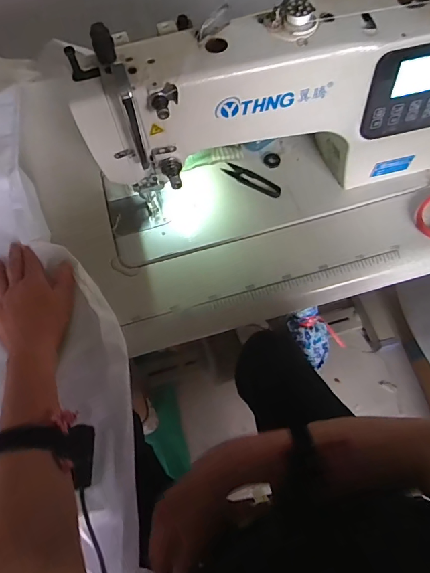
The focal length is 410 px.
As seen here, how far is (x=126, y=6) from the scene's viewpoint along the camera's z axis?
2.262m

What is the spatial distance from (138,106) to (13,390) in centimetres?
33.1

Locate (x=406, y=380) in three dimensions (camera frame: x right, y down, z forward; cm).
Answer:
(55.3, 27.2, 117.8)

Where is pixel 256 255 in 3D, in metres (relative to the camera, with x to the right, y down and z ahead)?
(0.055, -0.041, 0.543)

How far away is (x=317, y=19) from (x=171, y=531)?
21.50 inches

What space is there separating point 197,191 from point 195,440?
0.820 meters

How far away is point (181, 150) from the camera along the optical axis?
0.458m

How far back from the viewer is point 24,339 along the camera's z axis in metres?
0.485

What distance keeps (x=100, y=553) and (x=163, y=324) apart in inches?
10.56

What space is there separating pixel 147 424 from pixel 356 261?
764 mm

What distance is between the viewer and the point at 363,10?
16.39 inches

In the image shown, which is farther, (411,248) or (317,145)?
(317,145)

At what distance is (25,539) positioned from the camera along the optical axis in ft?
1.181

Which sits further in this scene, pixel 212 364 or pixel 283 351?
pixel 212 364

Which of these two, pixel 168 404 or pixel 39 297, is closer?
pixel 39 297

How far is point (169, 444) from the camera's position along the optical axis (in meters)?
1.176

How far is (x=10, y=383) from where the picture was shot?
0.456m

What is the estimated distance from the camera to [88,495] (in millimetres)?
474

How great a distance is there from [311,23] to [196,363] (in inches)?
38.26

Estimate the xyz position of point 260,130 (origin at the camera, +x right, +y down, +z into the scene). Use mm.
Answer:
(50, -172, 451)

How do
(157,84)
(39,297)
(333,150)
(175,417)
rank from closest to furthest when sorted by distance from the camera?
(157,84)
(39,297)
(333,150)
(175,417)

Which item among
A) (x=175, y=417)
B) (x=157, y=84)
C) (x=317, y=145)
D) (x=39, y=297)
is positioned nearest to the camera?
(x=157, y=84)

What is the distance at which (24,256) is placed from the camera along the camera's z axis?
560mm
